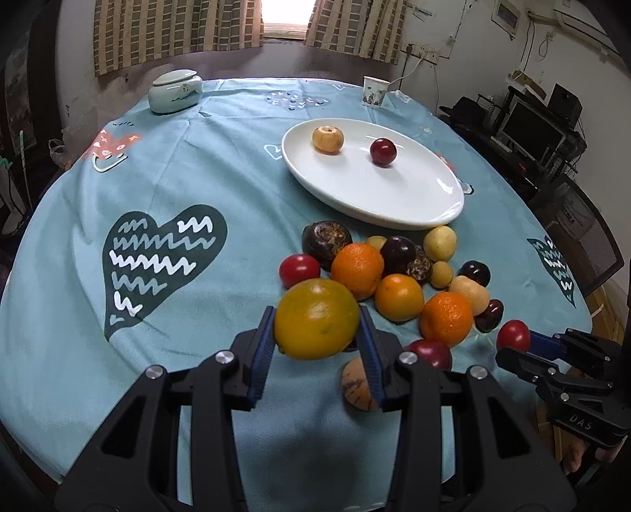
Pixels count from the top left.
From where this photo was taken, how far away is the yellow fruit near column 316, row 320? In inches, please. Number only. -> 4
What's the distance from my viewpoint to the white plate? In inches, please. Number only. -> 12
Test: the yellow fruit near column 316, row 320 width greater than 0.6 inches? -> yes
